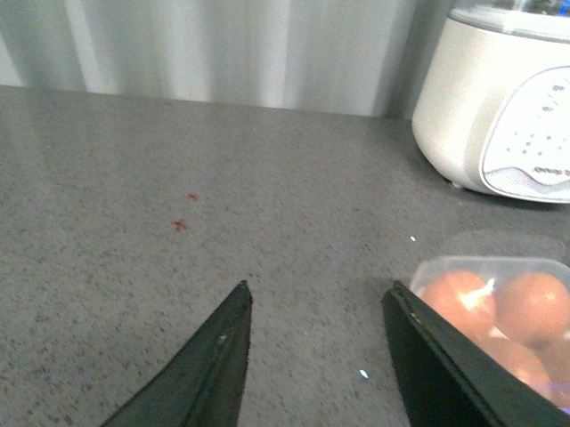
Prompt: Tell me by how much the spot at column 103, row 240 is farther from the camera than the spot at column 465, row 288. (in inches) Leave out the unit.
Response: 3.8

Prompt: Of the spot at column 248, row 240 and the spot at column 340, row 358, which is a longer way from the camera?
Response: spot at column 248, row 240

Prompt: does the spot at column 497, row 188 sit further than 30 inches away from the lens
Response: No

